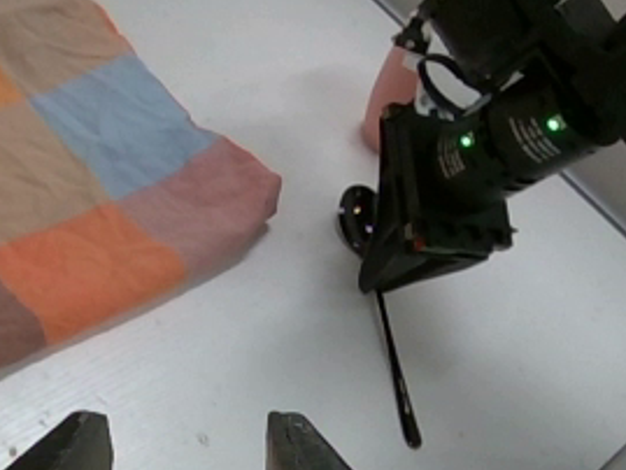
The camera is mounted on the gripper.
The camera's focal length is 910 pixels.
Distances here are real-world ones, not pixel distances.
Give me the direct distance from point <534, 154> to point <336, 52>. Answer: 35.8 cm
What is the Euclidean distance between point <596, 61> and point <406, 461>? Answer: 25.4 cm
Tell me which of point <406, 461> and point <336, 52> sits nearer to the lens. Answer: point <406, 461>
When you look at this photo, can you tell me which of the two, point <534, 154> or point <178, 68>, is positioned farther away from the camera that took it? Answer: point <178, 68>
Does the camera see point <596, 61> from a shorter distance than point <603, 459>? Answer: yes
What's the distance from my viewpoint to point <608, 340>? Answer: 71.7 cm
